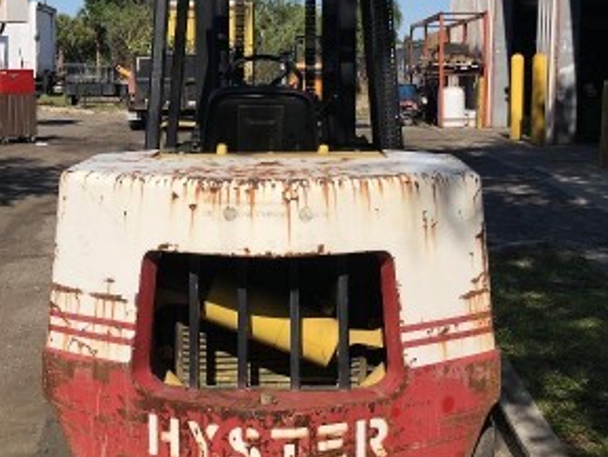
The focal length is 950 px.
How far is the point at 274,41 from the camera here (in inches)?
1866

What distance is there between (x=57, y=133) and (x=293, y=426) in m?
21.1

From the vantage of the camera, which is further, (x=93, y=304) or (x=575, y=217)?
(x=575, y=217)

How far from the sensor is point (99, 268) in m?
3.11

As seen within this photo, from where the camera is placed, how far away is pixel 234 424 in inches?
117

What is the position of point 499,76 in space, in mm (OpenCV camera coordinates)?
(5193, -4050, 25530)

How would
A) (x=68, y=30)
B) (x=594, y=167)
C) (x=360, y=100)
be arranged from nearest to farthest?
1. (x=360, y=100)
2. (x=594, y=167)
3. (x=68, y=30)

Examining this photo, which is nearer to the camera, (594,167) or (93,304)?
(93,304)

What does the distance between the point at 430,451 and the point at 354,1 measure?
311cm

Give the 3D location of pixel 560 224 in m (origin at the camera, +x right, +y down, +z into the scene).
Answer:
(2.71, -0.05, 10.28)

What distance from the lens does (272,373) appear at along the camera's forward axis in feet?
11.3

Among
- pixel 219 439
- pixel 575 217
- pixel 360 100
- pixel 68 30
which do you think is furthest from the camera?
pixel 68 30

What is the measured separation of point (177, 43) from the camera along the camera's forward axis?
15.4ft

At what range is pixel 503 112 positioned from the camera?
2588 centimetres

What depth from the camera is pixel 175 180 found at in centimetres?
304

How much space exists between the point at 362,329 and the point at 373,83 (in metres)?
1.64

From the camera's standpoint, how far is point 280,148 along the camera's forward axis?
14.4 feet

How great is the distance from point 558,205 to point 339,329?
29.4 ft

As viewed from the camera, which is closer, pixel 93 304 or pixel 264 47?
pixel 93 304

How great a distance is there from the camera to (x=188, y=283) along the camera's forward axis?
10.7 feet

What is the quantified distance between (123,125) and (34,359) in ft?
69.1

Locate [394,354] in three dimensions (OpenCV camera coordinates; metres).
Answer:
(0.29, 0.40, 3.10)

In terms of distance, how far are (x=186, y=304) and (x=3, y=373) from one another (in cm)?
275
